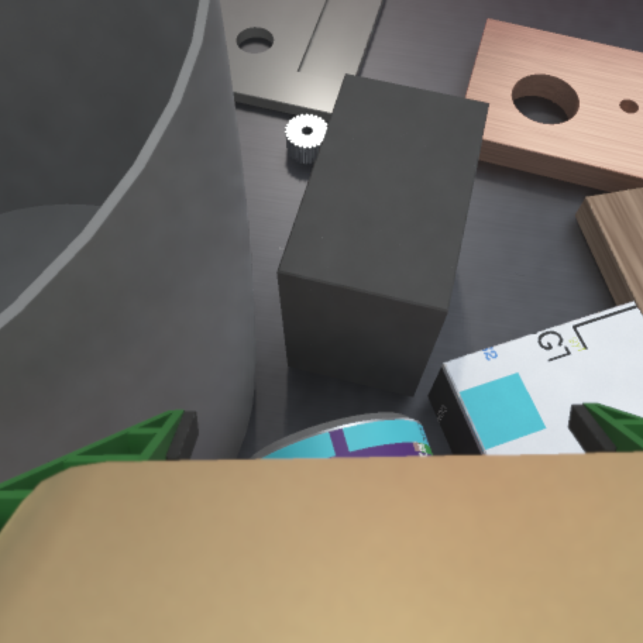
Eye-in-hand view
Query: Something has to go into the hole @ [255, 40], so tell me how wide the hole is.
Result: 2.6 cm
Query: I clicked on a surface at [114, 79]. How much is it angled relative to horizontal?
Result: 87 degrees
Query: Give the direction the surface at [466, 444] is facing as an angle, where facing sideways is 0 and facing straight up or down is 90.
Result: 0 degrees
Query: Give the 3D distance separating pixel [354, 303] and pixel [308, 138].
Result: 17.4 cm
